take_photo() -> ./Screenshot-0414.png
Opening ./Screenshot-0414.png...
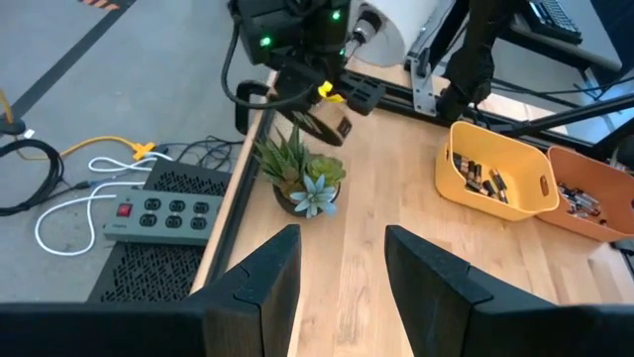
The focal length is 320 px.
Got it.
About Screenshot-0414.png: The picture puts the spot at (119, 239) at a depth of 656 millimetres.
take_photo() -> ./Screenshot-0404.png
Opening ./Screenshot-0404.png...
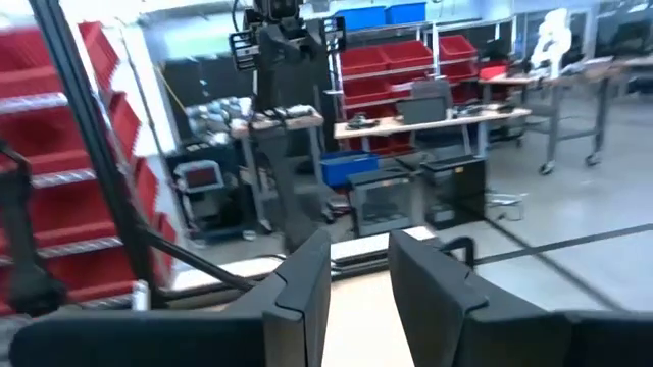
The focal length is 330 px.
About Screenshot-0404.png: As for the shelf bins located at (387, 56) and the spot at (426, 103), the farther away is the shelf bins located at (387, 56).
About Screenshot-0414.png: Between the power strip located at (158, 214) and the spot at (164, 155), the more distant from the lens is the spot at (164, 155).
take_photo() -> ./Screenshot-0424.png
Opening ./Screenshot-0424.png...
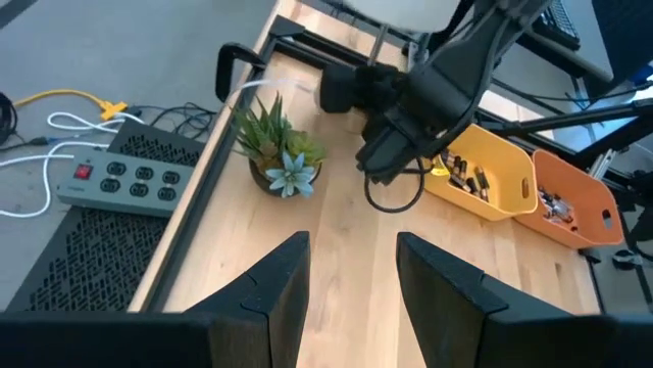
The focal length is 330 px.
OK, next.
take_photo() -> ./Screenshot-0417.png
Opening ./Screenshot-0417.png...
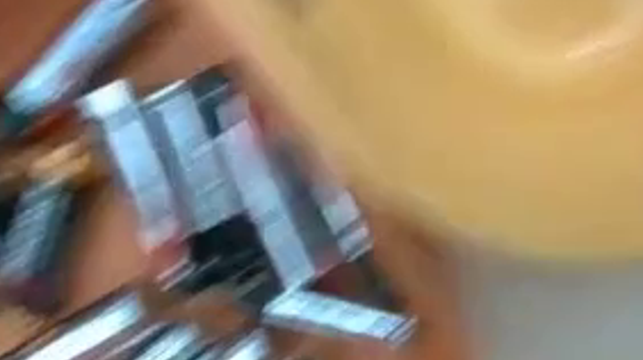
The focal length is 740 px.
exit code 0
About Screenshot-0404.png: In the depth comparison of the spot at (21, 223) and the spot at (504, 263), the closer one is the spot at (21, 223).
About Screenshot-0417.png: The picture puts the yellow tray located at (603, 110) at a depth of 137 millimetres.
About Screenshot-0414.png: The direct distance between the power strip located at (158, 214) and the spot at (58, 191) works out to 896 millimetres.
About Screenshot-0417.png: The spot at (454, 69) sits 143 millimetres from the camera.
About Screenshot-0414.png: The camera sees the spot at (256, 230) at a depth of 474 millimetres.
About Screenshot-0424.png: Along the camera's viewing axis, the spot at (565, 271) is 631 millimetres out.
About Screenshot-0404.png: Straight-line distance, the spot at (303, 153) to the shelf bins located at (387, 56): 1545 millimetres.
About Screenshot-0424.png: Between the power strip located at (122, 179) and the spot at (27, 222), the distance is 736 millimetres.
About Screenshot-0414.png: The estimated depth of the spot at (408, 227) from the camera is 543 millimetres.
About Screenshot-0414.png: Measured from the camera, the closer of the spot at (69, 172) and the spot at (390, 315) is the spot at (390, 315).
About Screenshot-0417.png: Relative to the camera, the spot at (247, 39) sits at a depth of 89 millimetres.
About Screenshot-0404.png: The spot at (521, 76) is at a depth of 3733 millimetres.
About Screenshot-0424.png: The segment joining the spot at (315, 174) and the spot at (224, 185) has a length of 131 millimetres.
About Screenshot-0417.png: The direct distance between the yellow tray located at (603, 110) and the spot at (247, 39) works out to 77 millimetres.
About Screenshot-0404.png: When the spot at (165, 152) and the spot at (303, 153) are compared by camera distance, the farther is the spot at (303, 153).
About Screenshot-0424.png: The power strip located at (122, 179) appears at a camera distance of 647 millimetres.
